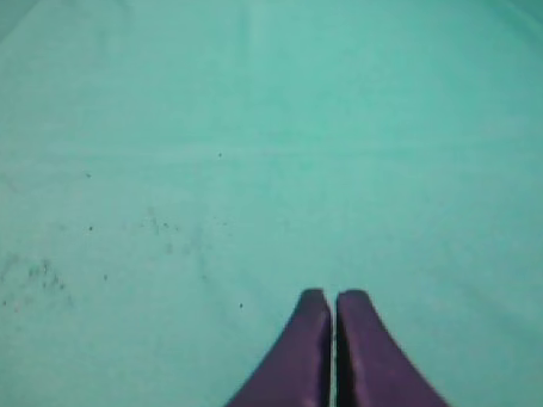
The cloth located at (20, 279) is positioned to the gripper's left.
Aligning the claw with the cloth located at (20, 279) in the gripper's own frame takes 164 millimeters to the left and 120 millimeters down.
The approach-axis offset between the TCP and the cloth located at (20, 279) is 169 millimeters.
